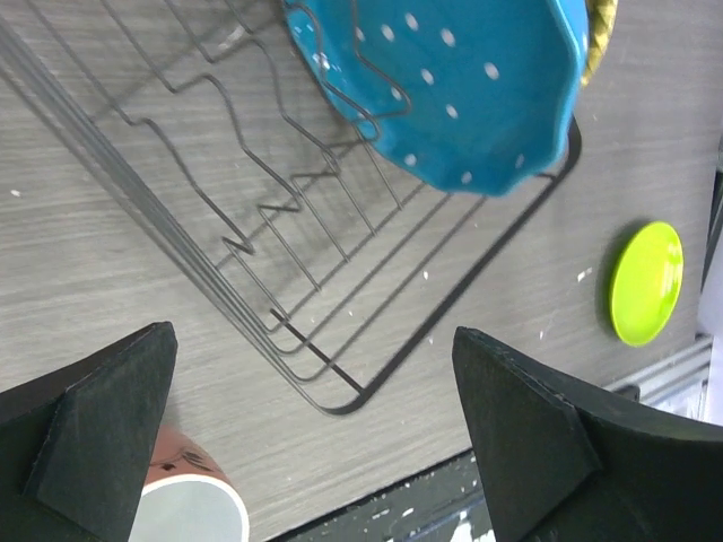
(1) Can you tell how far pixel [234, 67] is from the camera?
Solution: 30.7cm
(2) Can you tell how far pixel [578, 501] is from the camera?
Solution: 8.0cm
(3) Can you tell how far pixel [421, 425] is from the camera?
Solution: 46.1cm
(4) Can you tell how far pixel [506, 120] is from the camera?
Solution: 24.6cm
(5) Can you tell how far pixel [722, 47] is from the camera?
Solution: 65.1cm
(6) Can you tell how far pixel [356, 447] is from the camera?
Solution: 42.0cm
